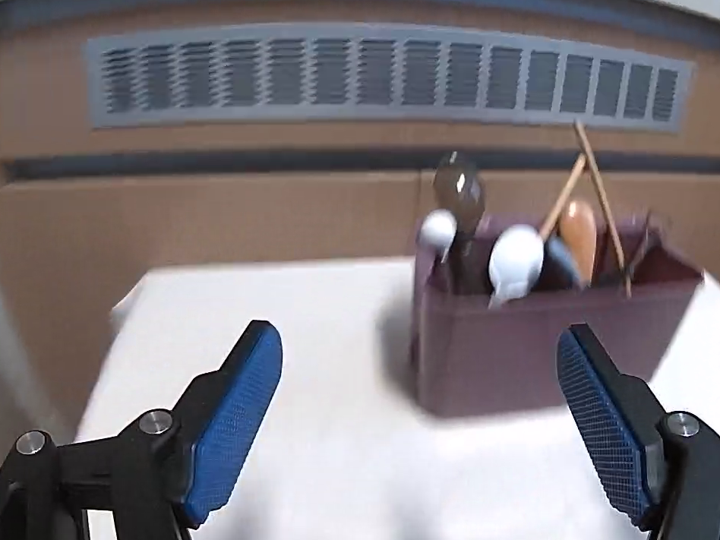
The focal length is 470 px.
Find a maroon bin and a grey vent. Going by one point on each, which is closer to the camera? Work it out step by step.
Maroon bin: at (476, 359), depth ~ 25.6 cm
Grey vent: at (295, 71), depth ~ 36.7 cm
Depths: 25.6 < 36.7
Closer: maroon bin
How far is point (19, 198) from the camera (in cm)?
35.3
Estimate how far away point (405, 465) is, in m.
0.25
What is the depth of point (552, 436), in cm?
27.3
